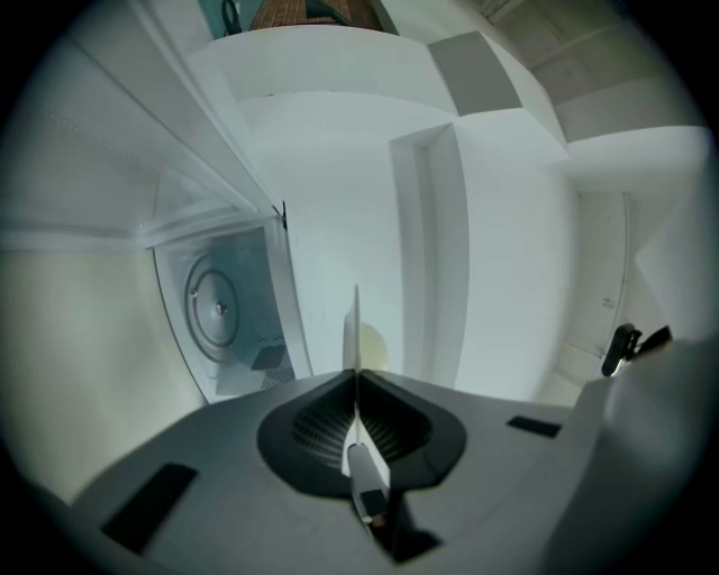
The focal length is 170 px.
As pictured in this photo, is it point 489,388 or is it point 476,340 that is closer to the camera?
point 476,340

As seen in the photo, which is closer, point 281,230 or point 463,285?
point 281,230

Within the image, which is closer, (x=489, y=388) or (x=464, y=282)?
(x=464, y=282)

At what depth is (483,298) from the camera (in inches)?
19.29

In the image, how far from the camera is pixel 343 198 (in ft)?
1.610

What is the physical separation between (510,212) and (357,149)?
57.8 centimetres

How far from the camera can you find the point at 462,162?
390mm

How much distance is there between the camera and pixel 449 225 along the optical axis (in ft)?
1.666

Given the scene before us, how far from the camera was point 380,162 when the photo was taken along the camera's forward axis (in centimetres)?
49.3

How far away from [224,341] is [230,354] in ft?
0.107

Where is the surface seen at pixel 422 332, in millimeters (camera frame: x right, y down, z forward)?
(258, 188, 659)

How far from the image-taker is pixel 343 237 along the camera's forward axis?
1.690ft

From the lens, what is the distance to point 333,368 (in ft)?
1.951

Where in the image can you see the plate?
(355,331)

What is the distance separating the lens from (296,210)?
0.466 m

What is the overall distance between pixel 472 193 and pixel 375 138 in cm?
36.1

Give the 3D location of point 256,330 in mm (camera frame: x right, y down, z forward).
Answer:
(-309, 130, 454)

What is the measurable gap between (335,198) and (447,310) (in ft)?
1.792
